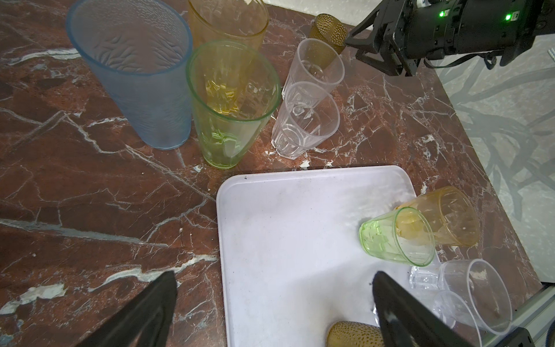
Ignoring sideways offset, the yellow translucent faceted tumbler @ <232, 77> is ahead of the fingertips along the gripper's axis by 0.172 m.
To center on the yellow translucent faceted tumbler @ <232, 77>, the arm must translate left.
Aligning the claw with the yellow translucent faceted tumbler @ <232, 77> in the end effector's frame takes 0.048 m to the left and 0.079 m up.
